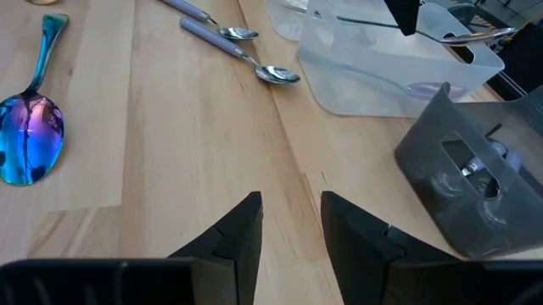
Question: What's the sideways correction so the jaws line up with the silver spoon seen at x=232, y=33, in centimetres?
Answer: left by 5.4

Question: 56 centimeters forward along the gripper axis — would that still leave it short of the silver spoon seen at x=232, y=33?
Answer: no

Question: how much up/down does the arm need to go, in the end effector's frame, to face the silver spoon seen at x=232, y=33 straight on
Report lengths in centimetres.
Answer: up by 7.5

